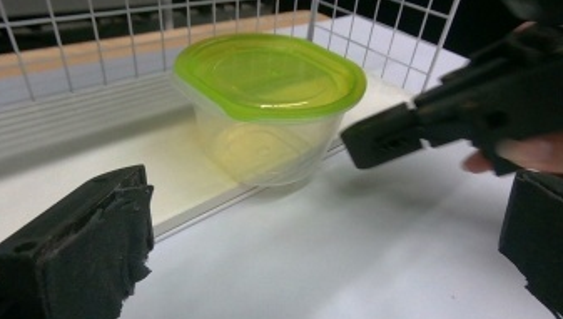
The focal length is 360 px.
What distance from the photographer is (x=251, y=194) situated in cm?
23.1

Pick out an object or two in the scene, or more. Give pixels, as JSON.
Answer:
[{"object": "lime-green lid", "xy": [268, 101]}]

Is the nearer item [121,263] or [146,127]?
[121,263]

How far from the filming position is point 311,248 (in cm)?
20.5

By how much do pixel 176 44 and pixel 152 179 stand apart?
0.737ft

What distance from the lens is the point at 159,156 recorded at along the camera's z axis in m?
0.231

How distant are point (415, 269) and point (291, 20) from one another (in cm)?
43.2

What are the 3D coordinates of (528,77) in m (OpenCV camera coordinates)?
(0.101, -0.033, 0.145)

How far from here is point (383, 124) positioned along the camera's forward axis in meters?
0.185

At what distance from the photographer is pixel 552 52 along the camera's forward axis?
149 mm

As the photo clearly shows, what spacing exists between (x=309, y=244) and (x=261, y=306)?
48 millimetres

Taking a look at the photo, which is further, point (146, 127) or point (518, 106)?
point (146, 127)

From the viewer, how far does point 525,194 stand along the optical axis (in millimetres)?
83

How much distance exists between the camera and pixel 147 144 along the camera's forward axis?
0.238 metres

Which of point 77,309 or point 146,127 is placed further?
point 146,127

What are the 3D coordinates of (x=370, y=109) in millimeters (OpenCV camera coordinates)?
(76, -43, 311)

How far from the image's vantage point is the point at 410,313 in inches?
7.05
